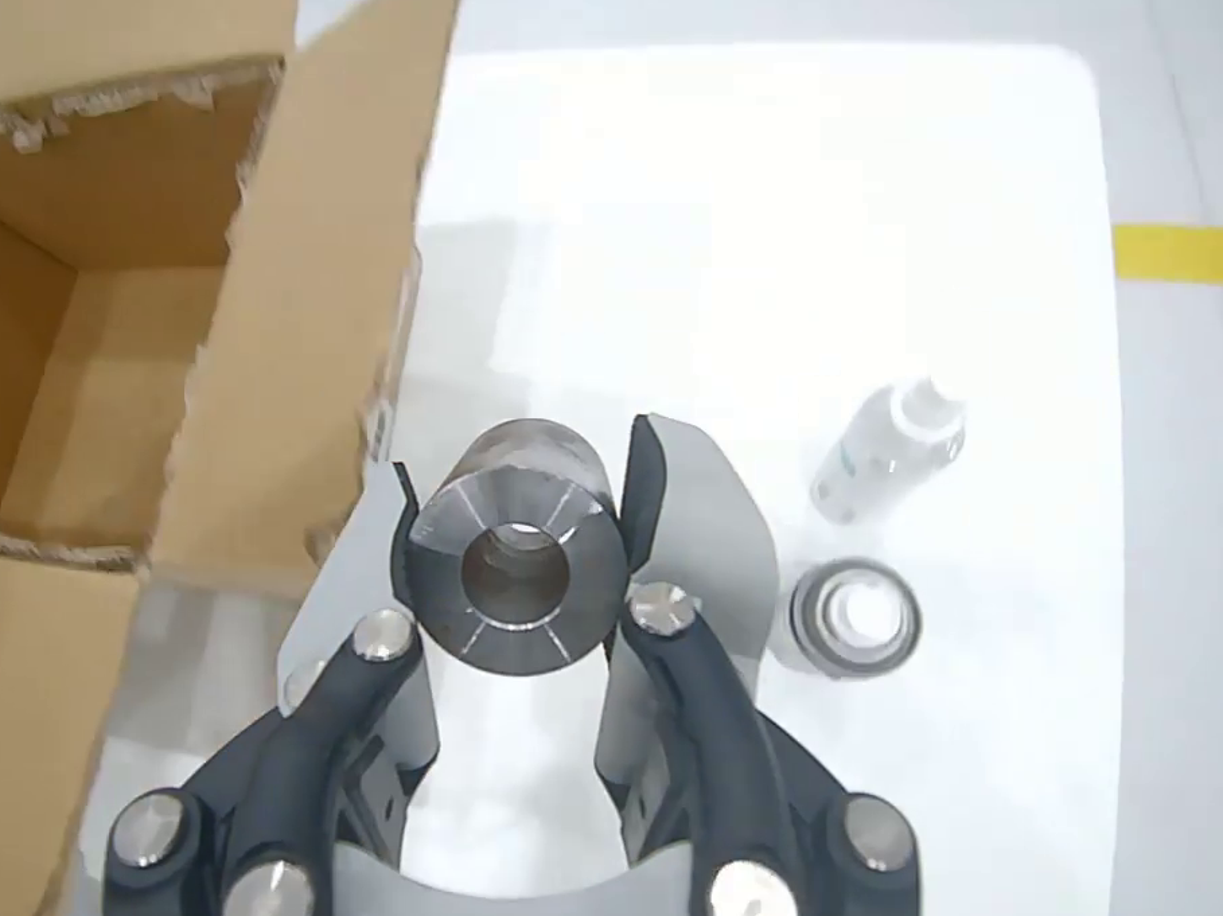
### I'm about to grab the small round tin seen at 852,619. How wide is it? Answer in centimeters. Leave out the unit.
4.4

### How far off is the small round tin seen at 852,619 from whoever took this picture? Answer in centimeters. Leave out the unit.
22.4

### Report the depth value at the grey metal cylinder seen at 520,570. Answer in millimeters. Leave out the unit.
104

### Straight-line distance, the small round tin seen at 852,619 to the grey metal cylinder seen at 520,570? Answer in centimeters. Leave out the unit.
16.8

